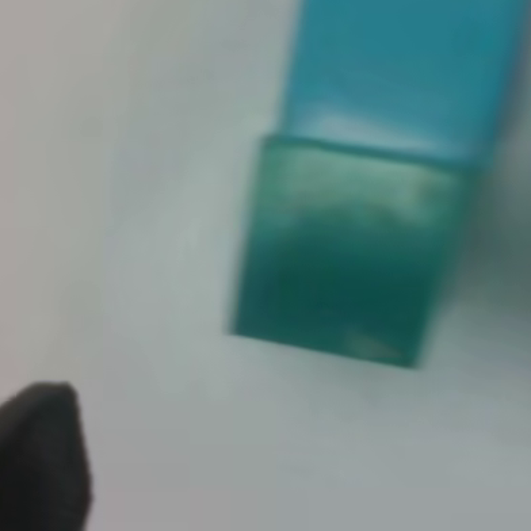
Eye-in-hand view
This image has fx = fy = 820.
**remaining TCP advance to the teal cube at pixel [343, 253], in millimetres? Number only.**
41

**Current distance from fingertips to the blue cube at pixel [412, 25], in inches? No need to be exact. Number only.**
3

